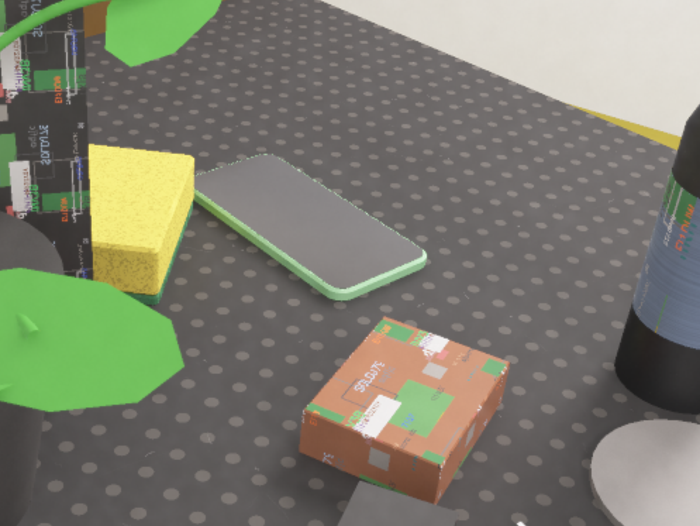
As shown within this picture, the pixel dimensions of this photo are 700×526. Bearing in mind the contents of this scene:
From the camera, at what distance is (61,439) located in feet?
1.666

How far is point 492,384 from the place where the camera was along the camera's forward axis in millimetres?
533

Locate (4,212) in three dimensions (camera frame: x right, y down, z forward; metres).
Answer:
(-0.151, -0.022, 0.482)

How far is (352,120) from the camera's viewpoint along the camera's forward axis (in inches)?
32.21

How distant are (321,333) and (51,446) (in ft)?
0.528

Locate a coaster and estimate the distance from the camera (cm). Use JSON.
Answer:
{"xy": [699, 497], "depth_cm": 51.6}

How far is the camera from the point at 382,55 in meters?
0.924

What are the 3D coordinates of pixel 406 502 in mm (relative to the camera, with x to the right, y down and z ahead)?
(23, 98, 460)

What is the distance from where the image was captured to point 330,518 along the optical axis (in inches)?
19.10

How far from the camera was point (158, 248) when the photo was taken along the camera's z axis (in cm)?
58.7

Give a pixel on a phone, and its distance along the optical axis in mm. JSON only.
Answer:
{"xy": [307, 226], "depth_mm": 672}

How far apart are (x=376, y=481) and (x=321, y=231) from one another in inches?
8.05

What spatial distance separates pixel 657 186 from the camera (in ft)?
2.541

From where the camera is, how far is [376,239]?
668 mm
